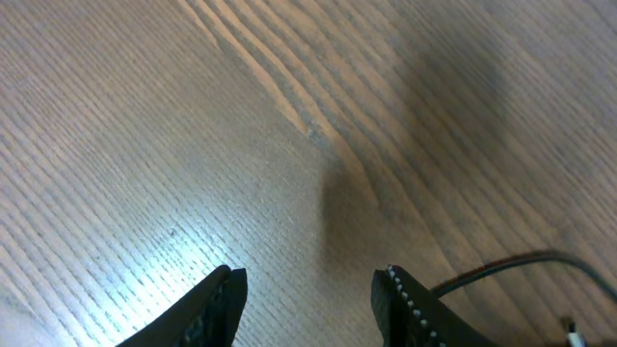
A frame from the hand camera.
What's the z-distance of the spot at pixel 174,210 from the camera?
1) 18.3 centimeters
2) 28.2 centimeters
1
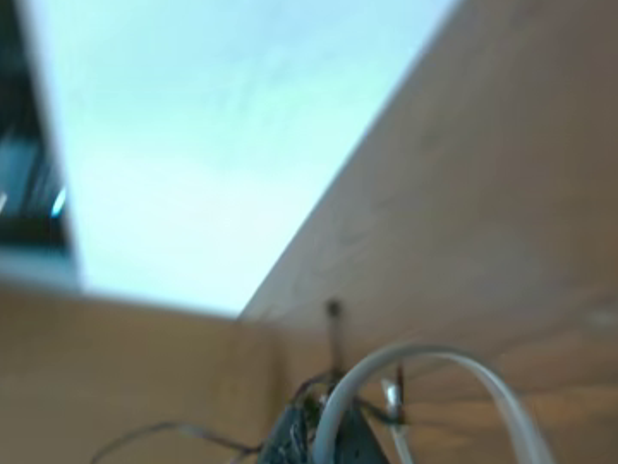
What's the z-distance of the spot at pixel 579,88 from the camera?
1) 29.0 centimeters
2) 14.0 centimeters
1
